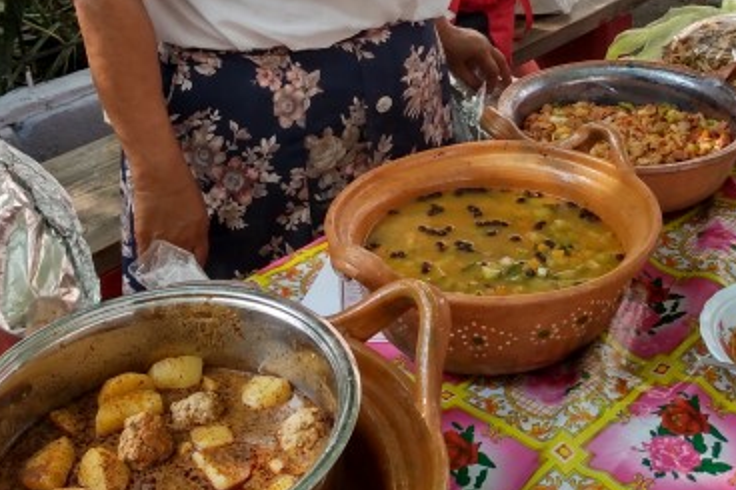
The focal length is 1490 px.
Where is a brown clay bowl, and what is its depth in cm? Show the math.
Pixel: (507, 315)
Edge pixels: (327, 227), (647, 259)
Size in pixels = √((647 - 327)² + (259 - 227)²) = 322 px
Real size ≈ 29.5 cm
Distance from the camera = focal length × real size / size in pixels = 1490 × 29.5 / 322 = 136.5 cm
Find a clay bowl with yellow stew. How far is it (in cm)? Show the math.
Pixel: (503, 243)
Edge pixels: (327, 235), (651, 251)
Size in pixels = √((651 - 327)² + (251 - 235)²) = 324 px
Real size ≈ 30.1 cm
Distance from the camera = focal length × real size / size in pixels = 1490 × 30.1 / 324 = 138.4 cm
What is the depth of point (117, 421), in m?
1.082
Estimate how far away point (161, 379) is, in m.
1.114
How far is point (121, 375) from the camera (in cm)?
112.8
